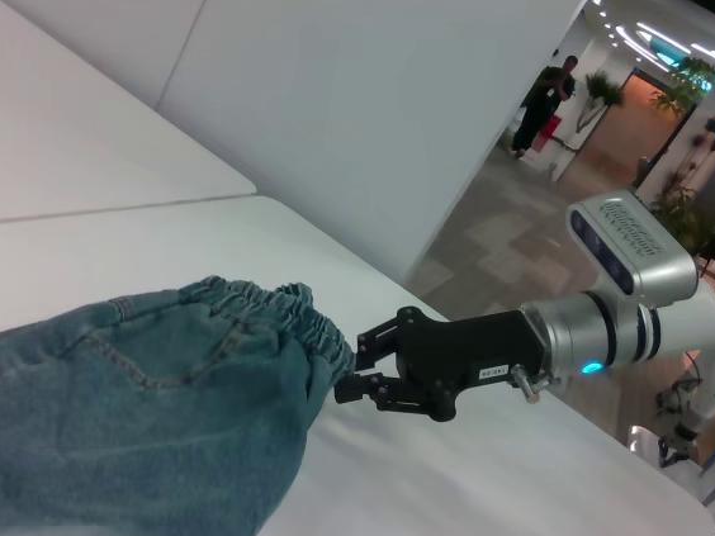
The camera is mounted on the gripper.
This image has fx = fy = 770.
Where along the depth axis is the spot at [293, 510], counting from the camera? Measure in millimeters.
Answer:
448
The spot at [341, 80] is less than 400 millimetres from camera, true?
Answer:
no
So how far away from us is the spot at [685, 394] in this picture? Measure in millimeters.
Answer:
2333
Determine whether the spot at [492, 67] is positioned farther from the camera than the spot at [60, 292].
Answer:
yes
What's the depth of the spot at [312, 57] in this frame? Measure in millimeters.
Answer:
924
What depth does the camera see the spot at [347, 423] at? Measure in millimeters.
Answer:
561
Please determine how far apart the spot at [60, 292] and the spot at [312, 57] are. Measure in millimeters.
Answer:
507
